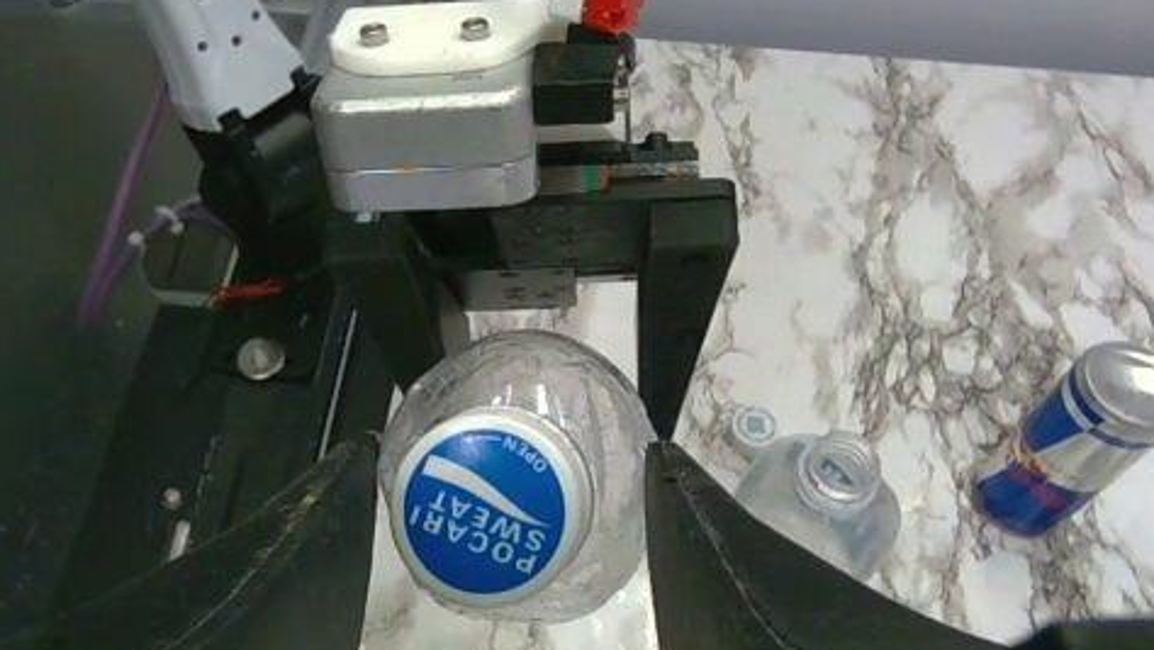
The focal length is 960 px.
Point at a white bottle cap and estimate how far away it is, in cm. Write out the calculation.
Pixel: (495, 488)
Edge pixels: (416, 579), (564, 431)
Size in the image = sqrt((564 - 416)^2 + (579 - 431)^2) = 209 px
Actual size ≈ 3.2 cm
Distance from the camera = focal length * actual size / size in the image = 960 * 3.2 / 209 = 14.7 cm
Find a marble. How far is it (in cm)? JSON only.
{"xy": [955, 225], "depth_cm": 68.1}
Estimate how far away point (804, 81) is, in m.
0.762
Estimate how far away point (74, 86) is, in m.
0.742
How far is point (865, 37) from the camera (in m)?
0.816
